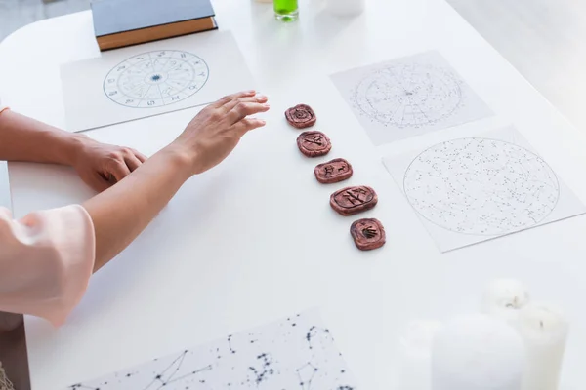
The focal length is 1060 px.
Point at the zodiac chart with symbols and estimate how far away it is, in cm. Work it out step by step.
Location: (408, 97)
Opposite edges: (342, 95), (488, 108)
Size in the image = √((488 − 342)² + (108 − 95)²) = 147 px
True size ≈ 21.2 cm
Depth = focal length × true size / size in the image = 1060 × 21.2 / 147 = 152.9 cm
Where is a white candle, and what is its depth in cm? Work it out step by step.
Location: (505, 299)
Opposite edges: (482, 305), (528, 292)
Size in the image = √((528 − 482)² + (305 − 292)²) = 48 px
True size ≈ 5.0 cm
Depth = focal length × true size / size in the image = 1060 × 5.0 / 48 = 110.4 cm
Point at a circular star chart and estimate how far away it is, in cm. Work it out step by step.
Location: (481, 187)
Opposite edges: (403, 181), (558, 191)
Size in the image = √((558 − 403)² + (191 − 181)²) = 155 px
True size ≈ 19.9 cm
Depth = focal length × true size / size in the image = 1060 × 19.9 / 155 = 136.1 cm
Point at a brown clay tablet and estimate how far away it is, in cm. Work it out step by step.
Location: (354, 200)
Opposite edges: (330, 204), (377, 196)
Size in the image = √((377 − 330)² + (204 − 196)²) = 48 px
True size ≈ 6.0 cm
Depth = focal length × true size / size in the image = 1060 × 6.0 / 48 = 132.5 cm
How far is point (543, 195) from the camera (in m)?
1.35
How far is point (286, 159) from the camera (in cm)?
143.9
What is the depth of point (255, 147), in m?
1.47
